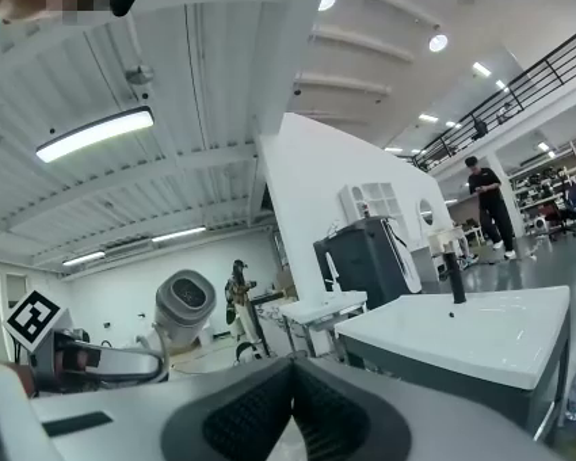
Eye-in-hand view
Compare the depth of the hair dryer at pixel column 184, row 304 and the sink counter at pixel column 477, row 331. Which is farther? the sink counter
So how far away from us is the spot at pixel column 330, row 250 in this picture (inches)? roughly 82.8 in
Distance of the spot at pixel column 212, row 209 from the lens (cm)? roughly 430.9 cm
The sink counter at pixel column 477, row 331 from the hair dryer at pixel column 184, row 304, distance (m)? roughly 0.591 m
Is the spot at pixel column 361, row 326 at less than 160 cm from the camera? yes
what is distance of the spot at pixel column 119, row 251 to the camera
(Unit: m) roughly 4.269 m
